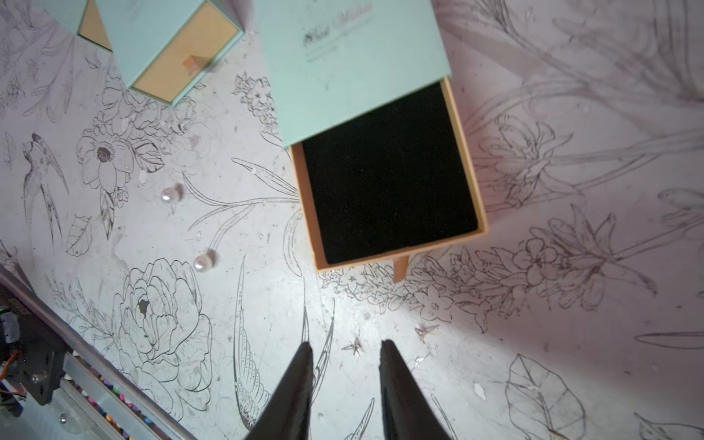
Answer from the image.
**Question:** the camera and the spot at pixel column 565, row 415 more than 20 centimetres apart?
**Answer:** no

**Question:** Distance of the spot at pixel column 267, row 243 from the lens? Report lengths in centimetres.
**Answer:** Its depth is about 18.7 centimetres.

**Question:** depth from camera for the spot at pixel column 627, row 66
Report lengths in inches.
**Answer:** I'd say 4.6 inches.

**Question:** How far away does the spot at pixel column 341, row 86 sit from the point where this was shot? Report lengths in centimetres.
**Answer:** The spot at pixel column 341, row 86 sits about 12.9 centimetres away.

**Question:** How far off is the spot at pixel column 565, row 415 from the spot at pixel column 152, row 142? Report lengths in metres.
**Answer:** ~0.349 metres

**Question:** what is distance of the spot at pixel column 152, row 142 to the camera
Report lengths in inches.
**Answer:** It's about 9.1 inches away.

